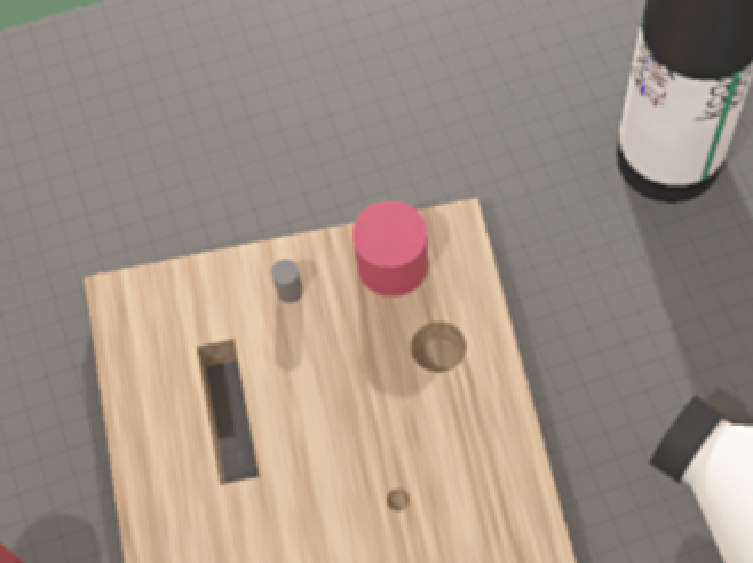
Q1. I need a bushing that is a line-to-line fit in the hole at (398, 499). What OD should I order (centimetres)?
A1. 0.9 cm.

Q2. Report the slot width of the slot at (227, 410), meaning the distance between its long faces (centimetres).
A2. 1.5 cm.

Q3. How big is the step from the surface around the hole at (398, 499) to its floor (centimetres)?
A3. 0.6 cm.

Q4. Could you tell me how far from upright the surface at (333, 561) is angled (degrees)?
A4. 90°.

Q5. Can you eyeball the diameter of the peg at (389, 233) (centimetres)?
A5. 2.8 cm.

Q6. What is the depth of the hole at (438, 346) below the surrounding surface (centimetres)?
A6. 1.6 cm.

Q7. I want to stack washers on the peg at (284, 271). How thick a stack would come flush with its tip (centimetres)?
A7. 1.7 cm.

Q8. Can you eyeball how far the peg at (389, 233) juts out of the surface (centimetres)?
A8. 2.5 cm.

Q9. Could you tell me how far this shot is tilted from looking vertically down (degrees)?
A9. 27°.

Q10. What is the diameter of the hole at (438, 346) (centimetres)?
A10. 2.1 cm.

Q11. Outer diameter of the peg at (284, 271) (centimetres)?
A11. 1.0 cm.

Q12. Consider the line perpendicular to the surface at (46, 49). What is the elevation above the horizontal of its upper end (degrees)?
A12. 90°.

